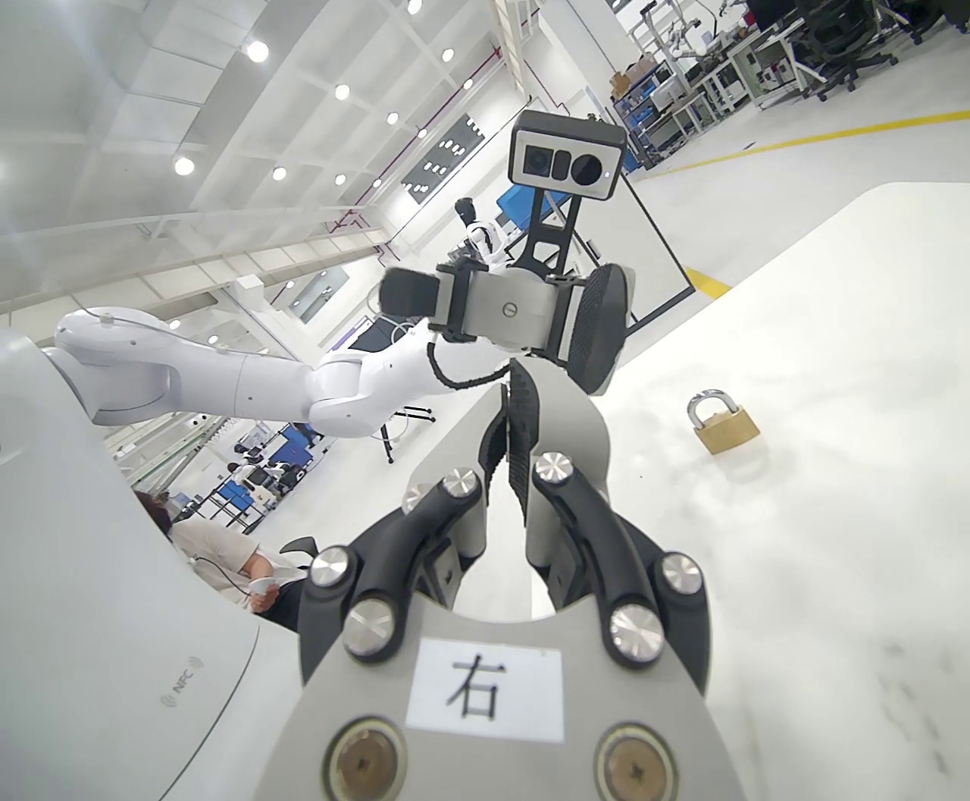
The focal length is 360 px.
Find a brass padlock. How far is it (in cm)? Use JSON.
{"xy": [729, 429], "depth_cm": 30.8}
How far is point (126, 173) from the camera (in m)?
3.04
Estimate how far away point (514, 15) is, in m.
4.32
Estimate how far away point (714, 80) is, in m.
3.96
